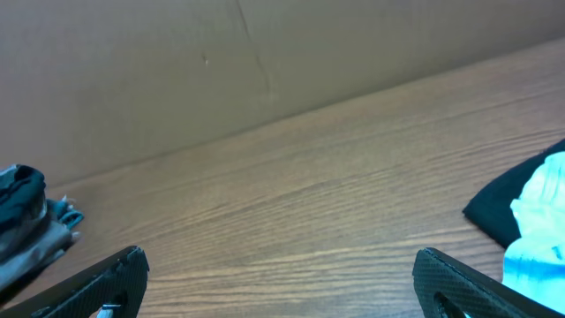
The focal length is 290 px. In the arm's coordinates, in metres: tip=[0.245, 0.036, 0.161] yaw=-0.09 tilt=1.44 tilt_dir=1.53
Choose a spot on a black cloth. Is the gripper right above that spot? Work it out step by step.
Black cloth: pixel (487, 211)
Where the gripper would land: below the image
Offset right in the image ≈ 0.146 m
Offset up in the image ≈ 0.137 m
Image right, in the arm's axes = (cos(yaw), sin(yaw)) = (cos(-0.09), sin(-0.09)) = (0.996, -0.090)
Image up, in the arm's axes = (-sin(yaw), cos(yaw)) = (0.090, 0.996)
Move = offset right × image right + offset up × image up = 0.146 × (0.996, -0.090) + 0.137 × (0.090, 0.996) = (0.158, 0.123) m
Target = tip + move = (0.245, 0.036) + (0.158, 0.123) = (0.403, 0.159) m
Distance to move = √(0.158² + 0.123²) = 0.200 m
Lined up (within 0.02 m)? 0.200 ≥ 0.02, so no
